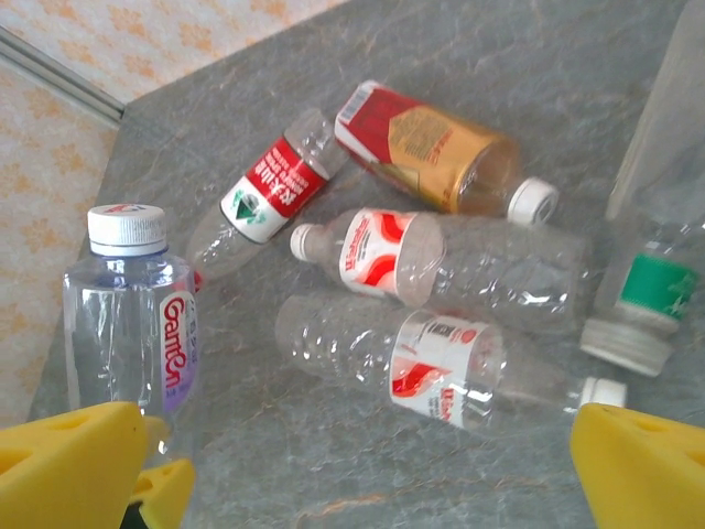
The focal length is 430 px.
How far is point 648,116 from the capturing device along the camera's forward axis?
25.4 cm

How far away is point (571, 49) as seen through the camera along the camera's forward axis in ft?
1.090

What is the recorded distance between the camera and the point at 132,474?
9.0cm

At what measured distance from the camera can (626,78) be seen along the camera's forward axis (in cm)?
30.3

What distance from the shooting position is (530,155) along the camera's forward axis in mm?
323

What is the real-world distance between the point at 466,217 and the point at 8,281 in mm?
725

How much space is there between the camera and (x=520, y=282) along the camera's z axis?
24.3cm

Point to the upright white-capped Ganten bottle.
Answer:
(130,320)

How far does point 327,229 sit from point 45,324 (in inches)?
24.43

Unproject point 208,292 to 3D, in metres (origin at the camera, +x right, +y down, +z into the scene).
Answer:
(-0.163, 0.035, 0.473)

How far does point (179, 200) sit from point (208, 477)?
0.341 m

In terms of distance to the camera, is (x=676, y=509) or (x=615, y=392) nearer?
(x=676, y=509)

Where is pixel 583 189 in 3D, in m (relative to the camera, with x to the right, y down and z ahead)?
(0.156, -0.049, 0.295)

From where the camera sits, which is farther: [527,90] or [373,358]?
[527,90]

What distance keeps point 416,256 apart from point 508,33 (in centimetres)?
23.2

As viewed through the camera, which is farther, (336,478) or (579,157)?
(336,478)

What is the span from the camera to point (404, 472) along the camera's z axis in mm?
299

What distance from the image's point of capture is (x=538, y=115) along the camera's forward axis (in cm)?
33.0
